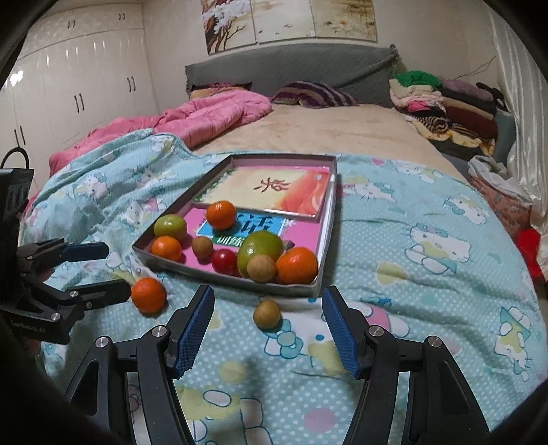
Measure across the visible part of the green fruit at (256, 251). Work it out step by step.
Physical size ≈ 4.8 cm
Endpoints: (237, 262), (279, 238)
Size in pixels = √((279 - 237)² + (262 - 238)²) = 48 px
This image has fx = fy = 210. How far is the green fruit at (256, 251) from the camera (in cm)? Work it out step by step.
Depth = focal length · physical size / size in pixels = 210 · 4.8 / 48 = 21.0 cm
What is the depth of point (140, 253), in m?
0.22
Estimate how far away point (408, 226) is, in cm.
23.6
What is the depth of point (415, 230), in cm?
22.9
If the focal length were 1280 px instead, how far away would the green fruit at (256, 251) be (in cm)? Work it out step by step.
Depth = focal length · physical size / size in pixels = 1280 · 4.8 / 48 = 128.0 cm
